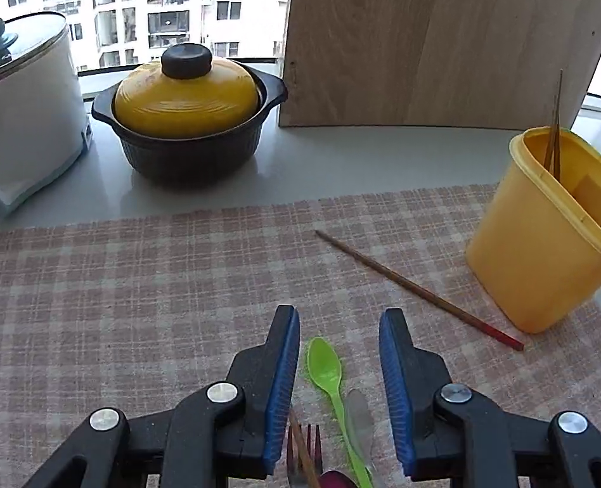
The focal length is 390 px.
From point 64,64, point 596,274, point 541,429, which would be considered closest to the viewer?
point 541,429

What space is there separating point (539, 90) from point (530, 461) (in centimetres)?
63.4

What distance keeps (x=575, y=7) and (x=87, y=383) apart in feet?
2.483

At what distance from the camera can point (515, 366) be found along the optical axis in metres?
0.297

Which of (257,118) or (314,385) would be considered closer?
(314,385)

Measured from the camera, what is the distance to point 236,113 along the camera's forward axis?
342 millimetres

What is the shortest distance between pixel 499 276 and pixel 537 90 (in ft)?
1.277

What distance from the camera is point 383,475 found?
23.7 cm

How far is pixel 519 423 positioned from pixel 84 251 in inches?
13.95

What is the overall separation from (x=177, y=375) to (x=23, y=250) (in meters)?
0.202

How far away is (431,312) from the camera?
12.88 inches

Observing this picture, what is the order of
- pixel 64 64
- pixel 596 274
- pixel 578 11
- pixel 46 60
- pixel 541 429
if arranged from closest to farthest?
pixel 541 429 → pixel 596 274 → pixel 46 60 → pixel 64 64 → pixel 578 11

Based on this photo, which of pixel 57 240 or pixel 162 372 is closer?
pixel 162 372

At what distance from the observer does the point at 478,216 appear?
40.9cm

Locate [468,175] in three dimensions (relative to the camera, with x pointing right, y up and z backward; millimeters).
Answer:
(213, 86, -459)

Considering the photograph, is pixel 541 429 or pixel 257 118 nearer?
pixel 541 429

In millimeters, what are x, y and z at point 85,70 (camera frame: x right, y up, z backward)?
(-321, 245, -467)

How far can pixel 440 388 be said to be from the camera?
0.078 metres

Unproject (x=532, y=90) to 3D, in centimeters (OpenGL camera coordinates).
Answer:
(36.6, 24.2, -50.8)

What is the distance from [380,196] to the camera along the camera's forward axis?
0.410 m

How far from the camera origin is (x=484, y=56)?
449 mm

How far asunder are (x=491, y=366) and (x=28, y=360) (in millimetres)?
387

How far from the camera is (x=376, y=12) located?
0.383 metres
